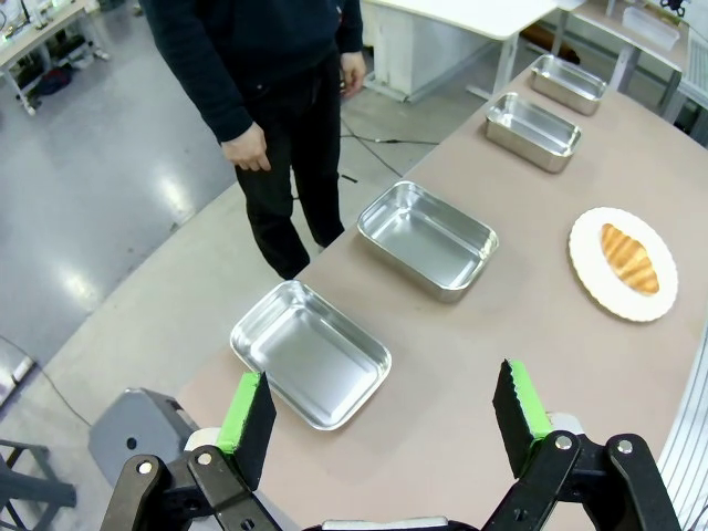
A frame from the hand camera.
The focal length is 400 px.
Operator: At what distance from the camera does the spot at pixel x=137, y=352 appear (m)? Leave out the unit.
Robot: 1.50
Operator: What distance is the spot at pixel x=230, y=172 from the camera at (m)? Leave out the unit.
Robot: 1.99
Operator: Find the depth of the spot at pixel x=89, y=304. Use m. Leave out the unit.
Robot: 1.62
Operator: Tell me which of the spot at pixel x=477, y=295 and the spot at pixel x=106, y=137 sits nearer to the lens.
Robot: spot at pixel x=477, y=295
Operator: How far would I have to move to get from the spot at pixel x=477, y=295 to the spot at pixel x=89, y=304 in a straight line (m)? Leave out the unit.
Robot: 1.79
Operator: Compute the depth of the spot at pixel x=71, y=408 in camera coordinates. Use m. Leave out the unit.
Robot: 1.36
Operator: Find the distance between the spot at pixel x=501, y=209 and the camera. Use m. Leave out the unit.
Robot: 0.64
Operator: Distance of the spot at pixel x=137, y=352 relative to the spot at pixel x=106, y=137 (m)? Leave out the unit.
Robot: 1.67
